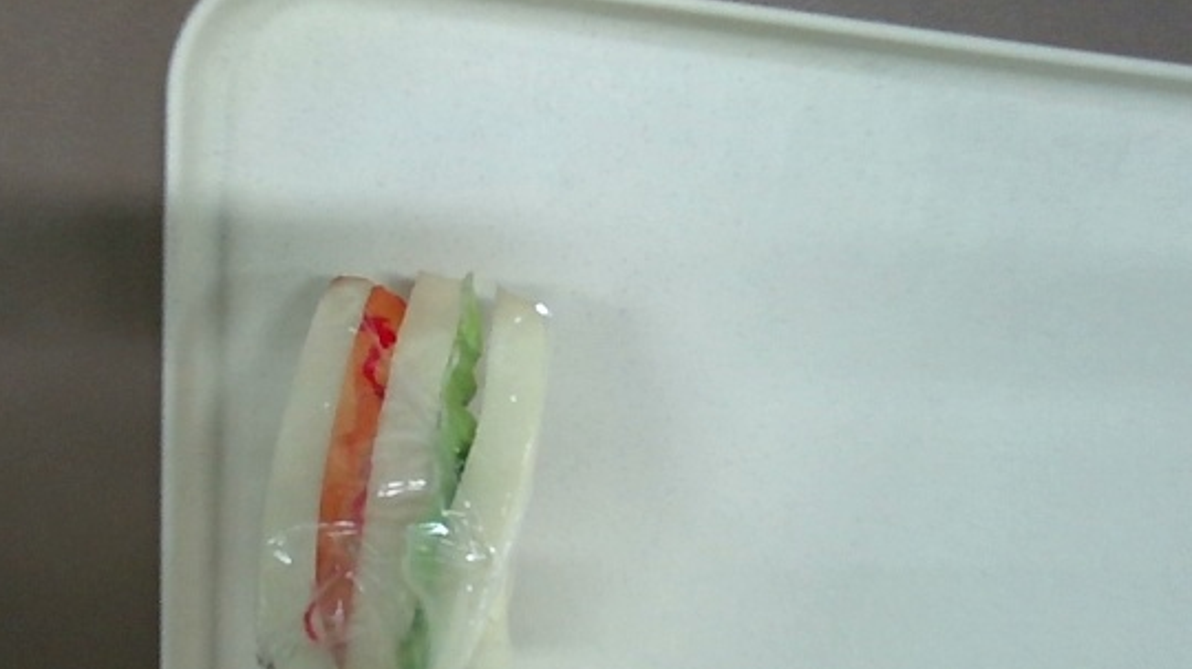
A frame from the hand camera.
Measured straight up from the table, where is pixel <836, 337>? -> around 0 millimeters
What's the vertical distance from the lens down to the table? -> around 216 millimeters
